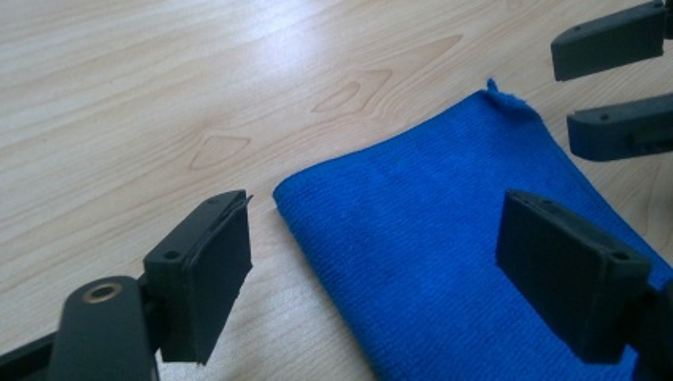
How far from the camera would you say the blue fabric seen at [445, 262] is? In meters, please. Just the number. 0.147
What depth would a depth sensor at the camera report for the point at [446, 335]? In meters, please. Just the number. 0.133
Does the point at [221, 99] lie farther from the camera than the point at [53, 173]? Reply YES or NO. YES
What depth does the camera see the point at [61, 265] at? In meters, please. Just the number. 0.130
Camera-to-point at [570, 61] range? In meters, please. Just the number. 0.165
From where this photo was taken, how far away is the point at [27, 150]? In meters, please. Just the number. 0.150
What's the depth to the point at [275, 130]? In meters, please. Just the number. 0.176
